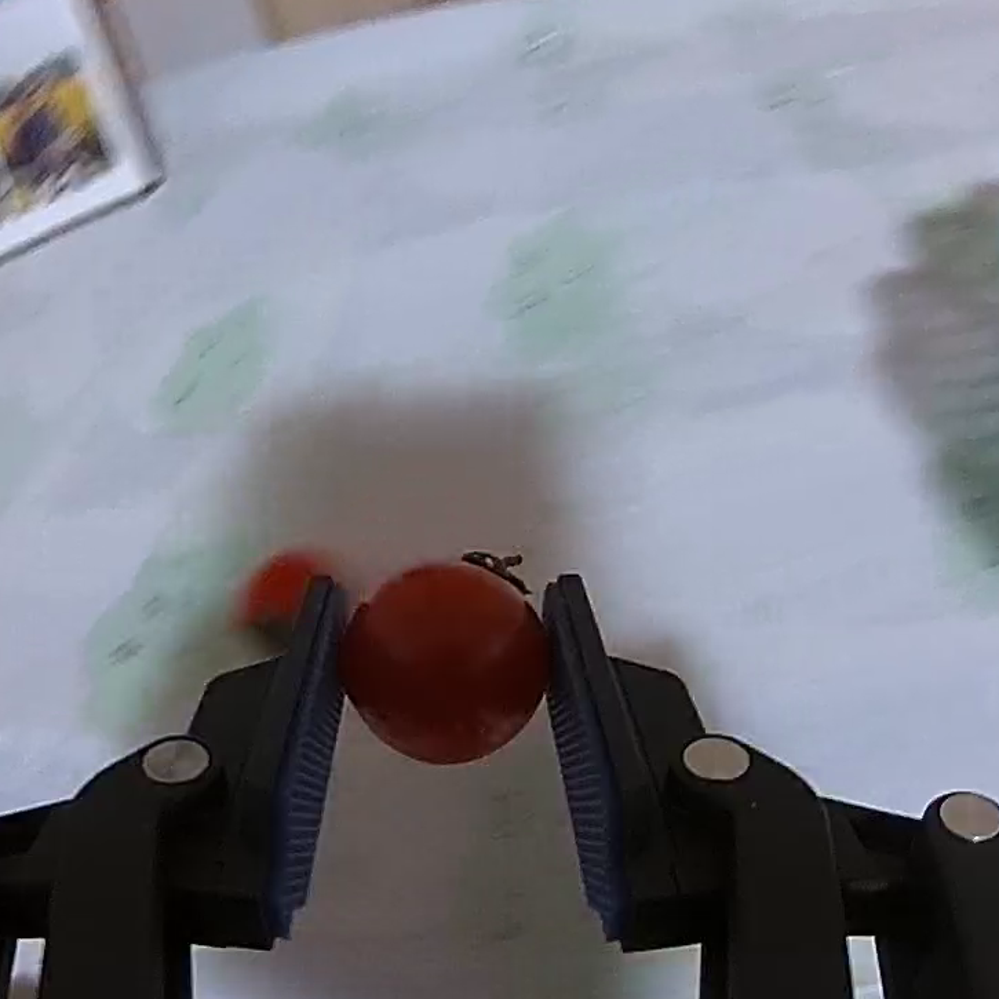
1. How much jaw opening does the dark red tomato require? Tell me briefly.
The dark red tomato: about 28 mm.
